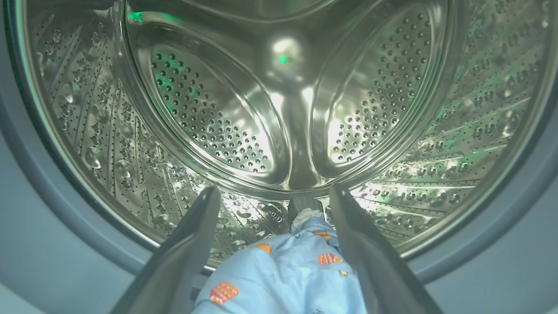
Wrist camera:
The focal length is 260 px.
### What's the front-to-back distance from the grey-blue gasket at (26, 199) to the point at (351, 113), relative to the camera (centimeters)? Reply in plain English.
In this image, the point at (351, 113) is behind the grey-blue gasket at (26, 199) by roughly 33.6 centimeters.

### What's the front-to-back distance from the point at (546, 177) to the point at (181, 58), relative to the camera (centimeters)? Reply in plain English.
In this image, the point at (181, 58) is behind the point at (546, 177) by roughly 27.1 centimeters.

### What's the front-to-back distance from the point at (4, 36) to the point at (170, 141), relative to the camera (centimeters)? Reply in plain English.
In this image, the point at (170, 141) is behind the point at (4, 36) by roughly 34.3 centimeters.

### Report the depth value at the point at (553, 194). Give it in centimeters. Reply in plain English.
From the look of it, the point at (553, 194) is 14.0 centimeters from the camera.

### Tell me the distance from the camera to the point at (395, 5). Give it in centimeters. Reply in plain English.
The range from the camera to the point at (395, 5) is 38.7 centimeters.

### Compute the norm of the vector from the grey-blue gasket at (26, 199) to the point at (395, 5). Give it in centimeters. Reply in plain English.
Going straight from the grey-blue gasket at (26, 199) to the point at (395, 5) covers 47.3 centimeters.

